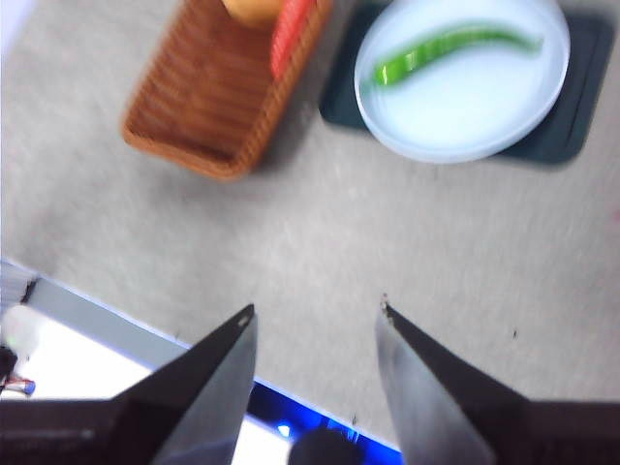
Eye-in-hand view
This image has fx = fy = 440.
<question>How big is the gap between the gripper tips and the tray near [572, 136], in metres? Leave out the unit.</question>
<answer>0.381</answer>
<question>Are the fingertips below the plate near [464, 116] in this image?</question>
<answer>yes</answer>
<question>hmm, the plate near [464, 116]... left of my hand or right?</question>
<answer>right</answer>
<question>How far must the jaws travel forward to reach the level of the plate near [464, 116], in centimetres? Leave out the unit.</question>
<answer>34.8</answer>
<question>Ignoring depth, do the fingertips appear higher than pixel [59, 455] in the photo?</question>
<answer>yes</answer>
